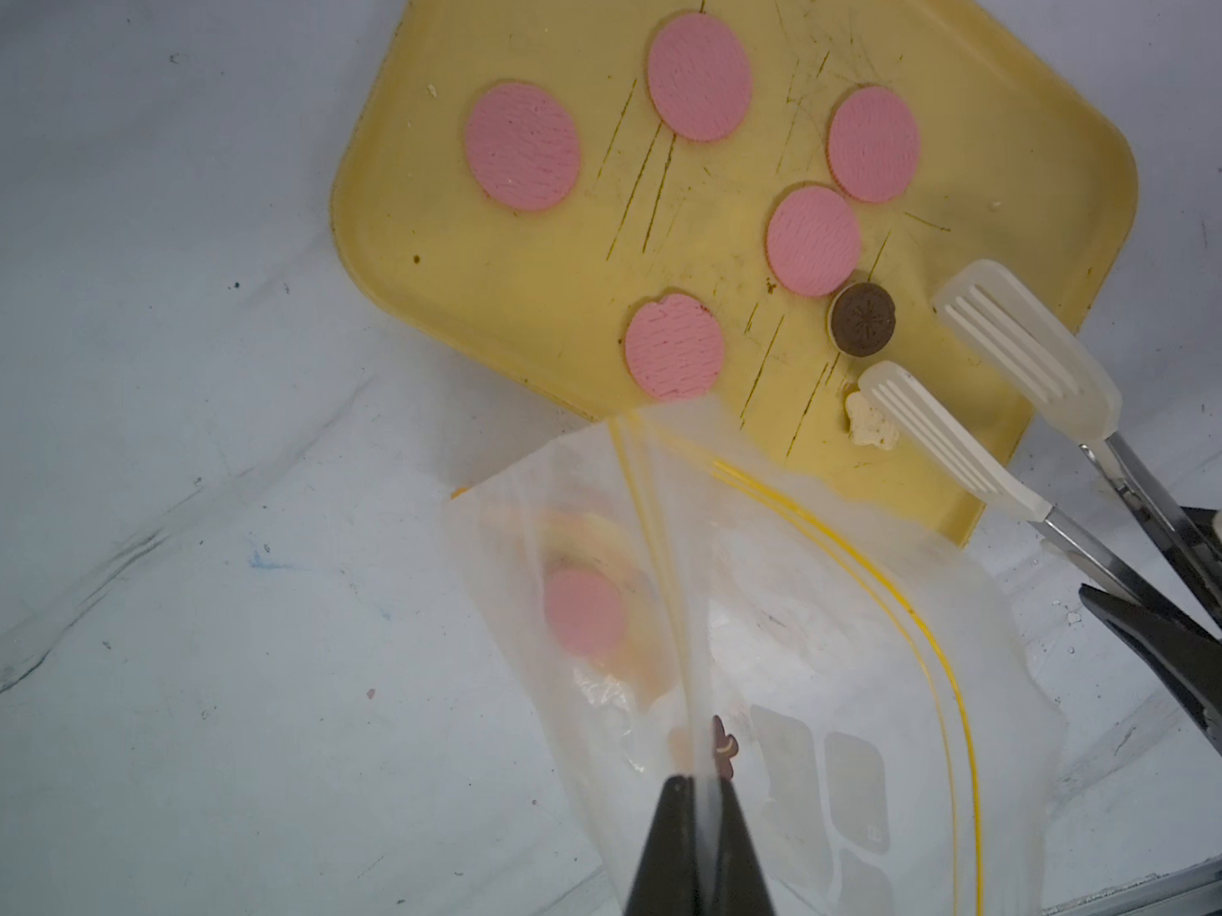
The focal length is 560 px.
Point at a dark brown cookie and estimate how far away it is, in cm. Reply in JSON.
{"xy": [863, 305], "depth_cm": 25.1}
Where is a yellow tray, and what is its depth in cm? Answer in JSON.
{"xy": [529, 287], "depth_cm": 22.6}
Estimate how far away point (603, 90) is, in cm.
21.8
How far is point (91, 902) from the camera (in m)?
0.238
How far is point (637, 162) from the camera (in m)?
0.225
